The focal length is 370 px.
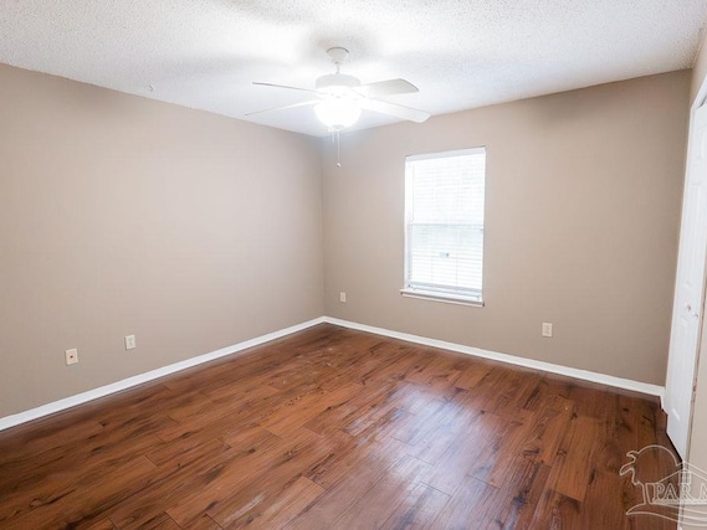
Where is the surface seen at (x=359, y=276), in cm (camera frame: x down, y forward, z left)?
(14, 469, -9)

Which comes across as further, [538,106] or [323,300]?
[323,300]

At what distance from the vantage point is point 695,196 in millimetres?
2101

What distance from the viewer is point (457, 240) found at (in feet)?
12.8

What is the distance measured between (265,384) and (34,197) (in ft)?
7.24

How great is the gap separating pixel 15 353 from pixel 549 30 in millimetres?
4027

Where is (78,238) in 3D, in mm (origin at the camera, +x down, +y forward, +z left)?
(-202, 2912, 2117)

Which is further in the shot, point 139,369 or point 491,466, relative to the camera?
point 139,369

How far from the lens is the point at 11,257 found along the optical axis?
8.58 feet

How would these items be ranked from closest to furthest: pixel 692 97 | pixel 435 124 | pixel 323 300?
1. pixel 692 97
2. pixel 435 124
3. pixel 323 300

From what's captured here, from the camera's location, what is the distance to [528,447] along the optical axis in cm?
227

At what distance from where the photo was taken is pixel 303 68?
260cm

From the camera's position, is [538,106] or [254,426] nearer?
[254,426]

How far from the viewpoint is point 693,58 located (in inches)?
94.7

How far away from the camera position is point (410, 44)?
2227 mm

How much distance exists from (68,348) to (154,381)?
2.39ft

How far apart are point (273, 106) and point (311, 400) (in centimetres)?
263

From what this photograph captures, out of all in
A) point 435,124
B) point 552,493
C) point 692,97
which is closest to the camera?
point 552,493

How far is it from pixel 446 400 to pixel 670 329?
176 cm

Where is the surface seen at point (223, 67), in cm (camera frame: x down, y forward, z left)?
(-136, 258, 90)

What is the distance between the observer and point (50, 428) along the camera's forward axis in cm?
262

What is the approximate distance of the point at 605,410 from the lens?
2.66m

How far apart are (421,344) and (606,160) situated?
2470 mm
